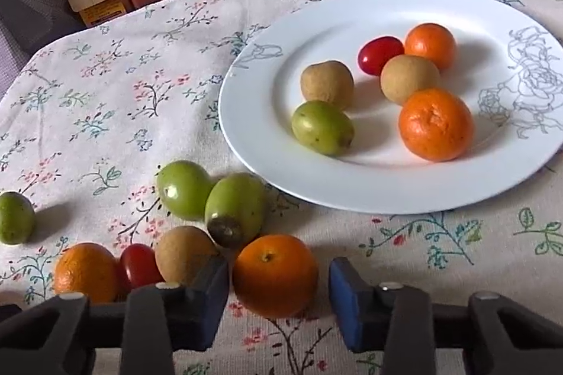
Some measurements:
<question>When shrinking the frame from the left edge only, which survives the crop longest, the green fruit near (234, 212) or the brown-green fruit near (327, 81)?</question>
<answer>The brown-green fruit</answer>
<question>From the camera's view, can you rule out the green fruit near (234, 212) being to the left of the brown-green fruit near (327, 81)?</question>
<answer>No</answer>
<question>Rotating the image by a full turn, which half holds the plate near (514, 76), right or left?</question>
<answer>Right</answer>
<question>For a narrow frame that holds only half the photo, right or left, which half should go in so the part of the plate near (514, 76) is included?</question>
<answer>Right</answer>
